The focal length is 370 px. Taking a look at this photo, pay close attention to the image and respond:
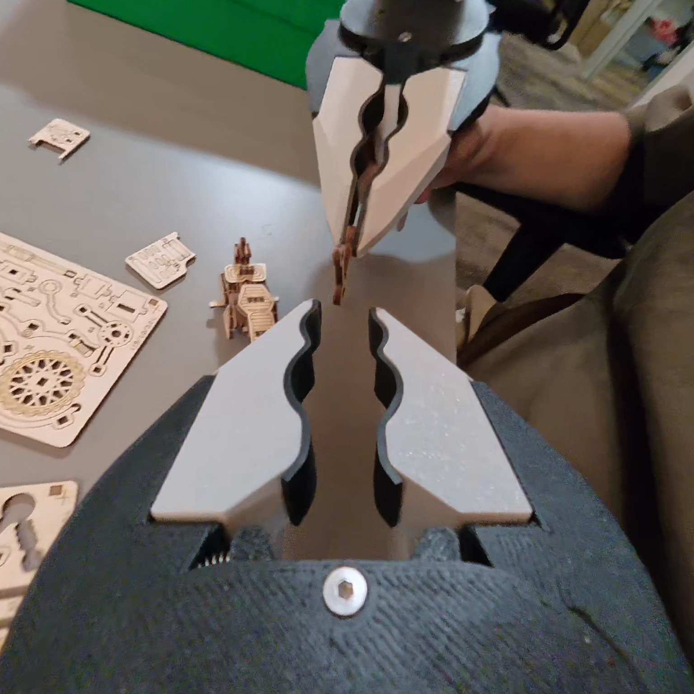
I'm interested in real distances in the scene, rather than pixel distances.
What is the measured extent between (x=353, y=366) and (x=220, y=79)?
0.963ft

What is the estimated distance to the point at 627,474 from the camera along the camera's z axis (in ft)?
0.659

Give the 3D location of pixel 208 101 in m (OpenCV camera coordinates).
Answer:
(-0.119, -0.210, 0.311)

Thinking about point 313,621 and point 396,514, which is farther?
point 396,514

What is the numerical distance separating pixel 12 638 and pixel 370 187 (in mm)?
150

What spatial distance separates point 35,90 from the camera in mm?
254

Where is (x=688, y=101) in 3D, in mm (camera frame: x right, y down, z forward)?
(306, -220, 321)

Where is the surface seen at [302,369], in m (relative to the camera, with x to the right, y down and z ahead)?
(-0.013, 0.006, 0.103)

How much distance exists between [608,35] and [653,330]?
4227 millimetres

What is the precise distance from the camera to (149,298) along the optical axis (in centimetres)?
21.5

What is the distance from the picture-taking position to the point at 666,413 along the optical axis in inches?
7.11

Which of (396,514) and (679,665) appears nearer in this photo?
(679,665)

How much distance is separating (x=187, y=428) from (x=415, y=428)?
0.050 m

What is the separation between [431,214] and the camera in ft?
1.144

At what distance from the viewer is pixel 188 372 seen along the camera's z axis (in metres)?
0.207

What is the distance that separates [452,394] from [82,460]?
0.176m

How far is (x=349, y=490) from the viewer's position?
20.9cm

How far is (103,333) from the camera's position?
0.198m

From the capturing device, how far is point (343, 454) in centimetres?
21.7

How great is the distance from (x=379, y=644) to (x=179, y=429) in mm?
56
